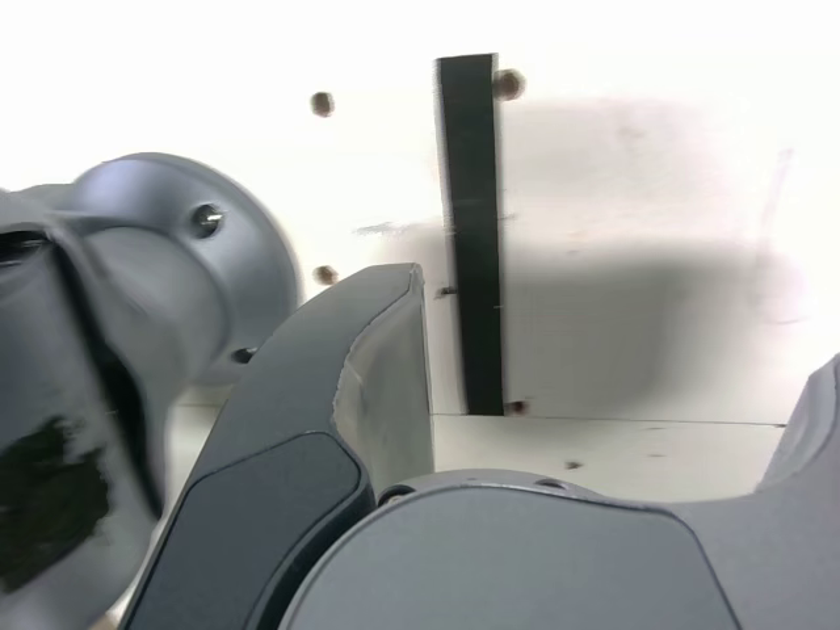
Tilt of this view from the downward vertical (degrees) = 31
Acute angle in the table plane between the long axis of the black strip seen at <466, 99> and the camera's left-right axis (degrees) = 84
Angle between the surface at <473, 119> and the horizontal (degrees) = 0
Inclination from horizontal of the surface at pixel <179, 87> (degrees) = 0
